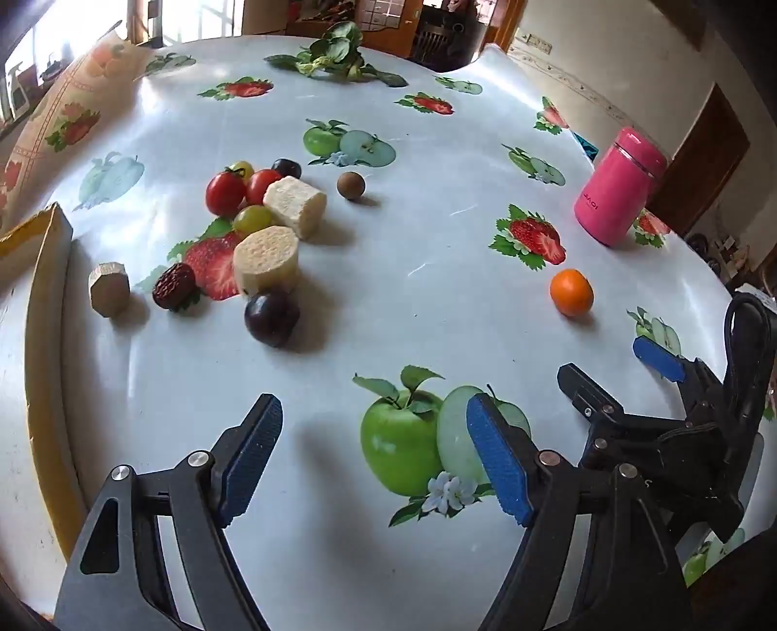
[request] Exceeds 1 cm in width: the dark plum? Write 1 for yes and 0 for no.
[reply] 1
[request] For the log: distance between the green grape at (251, 219) and the brown round fruit at (351, 186)? Round it.
[reply] roughly 8 cm
[request] When you look at this picture and think about how far things are from the camera, which would you say is nearer, the white tablecloth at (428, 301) or the brown round fruit?
[reply] the white tablecloth
